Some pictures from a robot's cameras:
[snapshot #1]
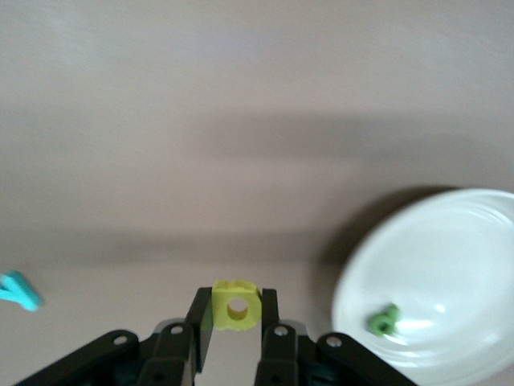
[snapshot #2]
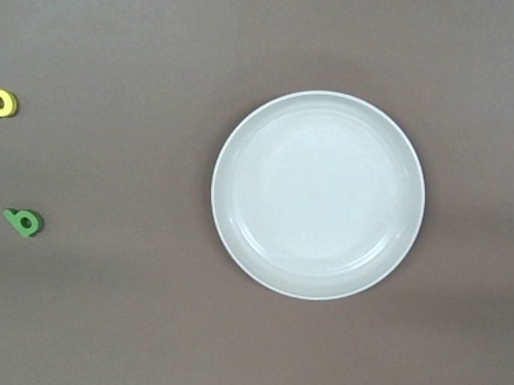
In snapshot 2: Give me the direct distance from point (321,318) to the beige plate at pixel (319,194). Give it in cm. 13.3
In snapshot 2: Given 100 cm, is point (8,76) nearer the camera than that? yes
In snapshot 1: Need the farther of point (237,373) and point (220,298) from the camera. point (237,373)
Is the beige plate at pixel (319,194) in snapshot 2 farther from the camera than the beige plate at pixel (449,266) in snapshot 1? yes
